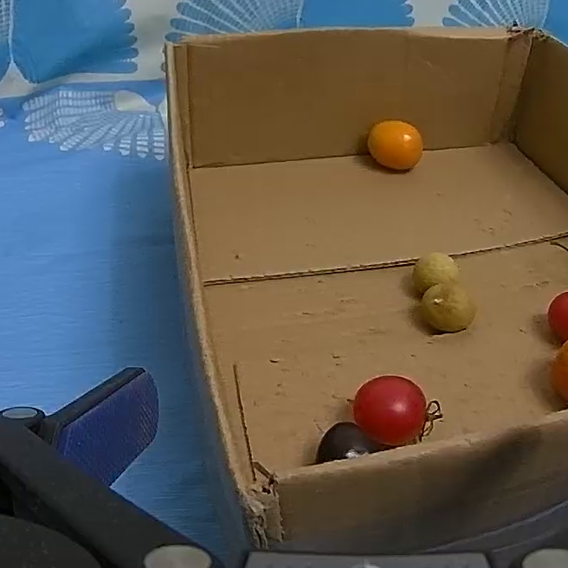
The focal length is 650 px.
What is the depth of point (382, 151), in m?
0.473
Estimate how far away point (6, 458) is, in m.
0.077
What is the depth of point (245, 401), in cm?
30.1
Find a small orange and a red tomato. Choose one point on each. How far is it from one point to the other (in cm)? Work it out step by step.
Small orange: pixel (396, 144), depth ≈ 46.9 cm
Red tomato: pixel (390, 405), depth ≈ 27.3 cm
Gap across the image ≈ 13.7 cm
Depth gap = 46.9 - 27.3 = 19.6 cm
Distance = √(gap across the image² + depth gap²) = √(13.7² + 19.6²) = 23.9 cm
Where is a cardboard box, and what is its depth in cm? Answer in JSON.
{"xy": [550, 171], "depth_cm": 48.6}
